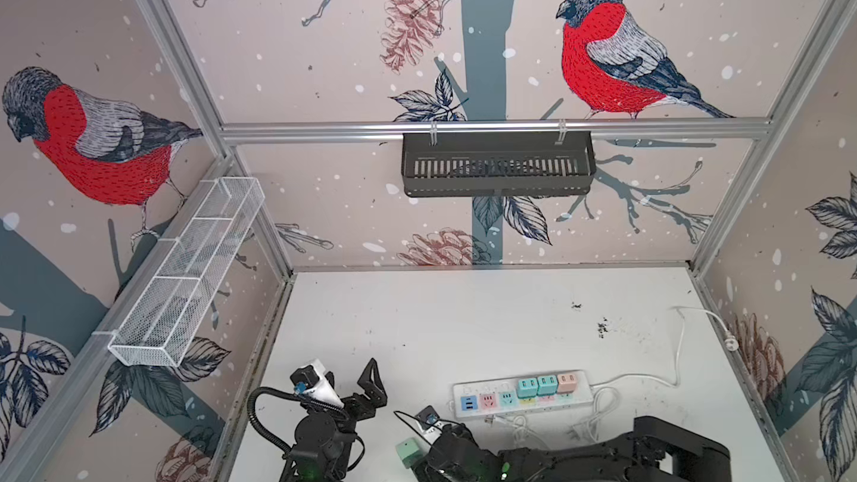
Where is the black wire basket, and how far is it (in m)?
(435, 165), 0.956 m
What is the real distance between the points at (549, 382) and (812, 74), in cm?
79.0
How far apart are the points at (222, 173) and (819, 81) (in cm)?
123.2
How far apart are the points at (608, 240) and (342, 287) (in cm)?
76.1
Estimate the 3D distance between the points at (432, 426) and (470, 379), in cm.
27.2
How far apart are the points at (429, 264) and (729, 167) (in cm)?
80.6
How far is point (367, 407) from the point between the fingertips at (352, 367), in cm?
10.7
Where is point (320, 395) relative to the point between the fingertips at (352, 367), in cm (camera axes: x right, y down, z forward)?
-2.3, 3.1, -10.7
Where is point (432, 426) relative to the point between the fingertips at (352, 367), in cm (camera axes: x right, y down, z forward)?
15.8, 8.8, -8.6
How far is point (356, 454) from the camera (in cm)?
74.7
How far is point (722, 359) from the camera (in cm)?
104.0
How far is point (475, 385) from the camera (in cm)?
96.2
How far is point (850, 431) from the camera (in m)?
0.762
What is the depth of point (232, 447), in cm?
94.0
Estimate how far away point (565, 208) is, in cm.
114.1
